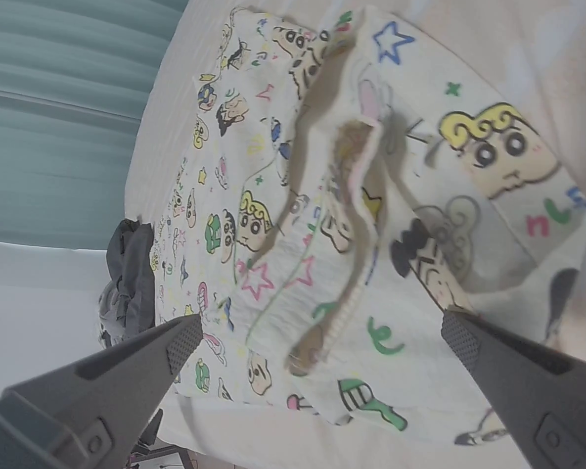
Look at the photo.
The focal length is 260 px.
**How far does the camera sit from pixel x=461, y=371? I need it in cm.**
8.4 centimetres

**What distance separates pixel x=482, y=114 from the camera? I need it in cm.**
7.9 centimetres

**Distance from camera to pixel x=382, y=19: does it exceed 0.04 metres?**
Yes

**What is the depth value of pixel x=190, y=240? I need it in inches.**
14.2 inches

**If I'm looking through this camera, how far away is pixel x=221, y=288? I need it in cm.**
26.2 centimetres

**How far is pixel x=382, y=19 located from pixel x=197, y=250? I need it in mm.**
331 millimetres

